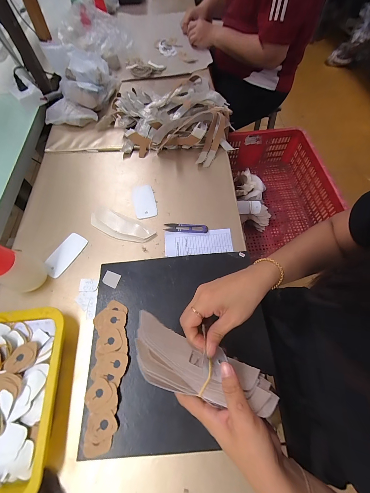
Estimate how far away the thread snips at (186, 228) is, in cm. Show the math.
Opposite edges: (164, 227), (208, 229)
True size ≈ 10.3 cm
Size in pixels = √((208 - 164)² + (229 - 227)²) = 44 px
Focal length ≈ 210 px
Distance = focal length · true size / size in pixels = 210 · 10.3 / 44 = 49.2 cm
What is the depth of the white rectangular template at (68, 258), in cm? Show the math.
Opposite edges: (83, 237), (48, 275)
True size ≈ 11.3 cm
Size in pixels = √((83 - 48)² + (275 - 237)²) = 52 px
Distance = focal length · true size / size in pixels = 210 · 11.3 / 52 = 45.6 cm
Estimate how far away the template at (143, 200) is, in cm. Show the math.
Opposite edges: (141, 185), (148, 218)
True size ≈ 8.5 cm
Size in pixels = √((148 - 141)² + (218 - 185)²) = 34 px
Distance = focal length · true size / size in pixels = 210 · 8.5 / 34 = 52.5 cm
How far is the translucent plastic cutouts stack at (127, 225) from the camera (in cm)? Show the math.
Opposite edges: (91, 215), (151, 239)
True size ≈ 15.0 cm
Size in pixels = √((151 - 91)² + (239 - 215)²) = 65 px
Distance = focal length · true size / size in pixels = 210 · 15.0 / 65 = 48.5 cm
